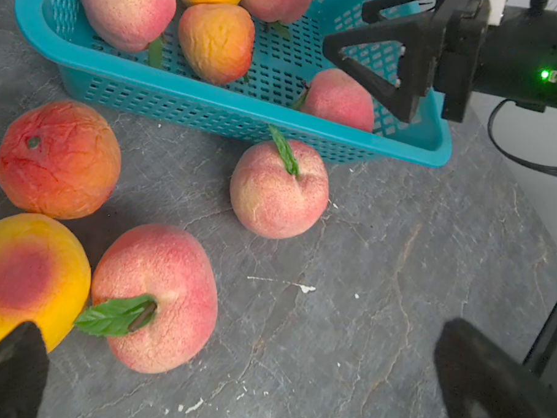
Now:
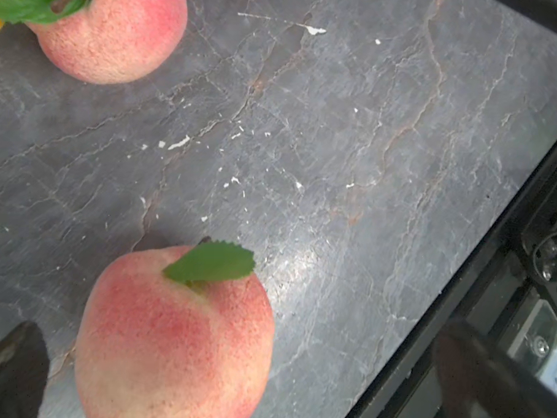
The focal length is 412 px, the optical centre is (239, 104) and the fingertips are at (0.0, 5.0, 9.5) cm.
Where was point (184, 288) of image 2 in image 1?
out of view
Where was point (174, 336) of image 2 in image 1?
out of view
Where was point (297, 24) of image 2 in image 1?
[293, 283]
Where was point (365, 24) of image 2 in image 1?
[347, 279]
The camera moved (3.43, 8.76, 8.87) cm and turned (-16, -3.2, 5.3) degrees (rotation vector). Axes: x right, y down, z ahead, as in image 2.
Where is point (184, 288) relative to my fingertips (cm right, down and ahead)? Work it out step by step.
Same point in image 1: out of view, so can't triangulate
Depth ≈ 15.3 cm
Right of the camera ≈ -2.1 cm
Down from the camera ≈ 6.4 cm
From the fingertips = (right, down, depth) - fingertips = (-2.1, 6.4, 15.3) - (0.0, 5.0, 9.5) = (-2.1, 1.4, 5.8) cm
Between the fingers? no
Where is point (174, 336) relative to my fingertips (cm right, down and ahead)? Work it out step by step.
Same point in image 1: out of view, so can't triangulate
Depth ≈ 14.0 cm
Right of the camera ≈ -2.2 cm
Down from the camera ≈ 7.4 cm
From the fingertips = (right, down, depth) - fingertips = (-2.2, 7.4, 14.0) - (0.0, 5.0, 9.5) = (-2.2, 2.4, 4.5) cm
Between the fingers? no
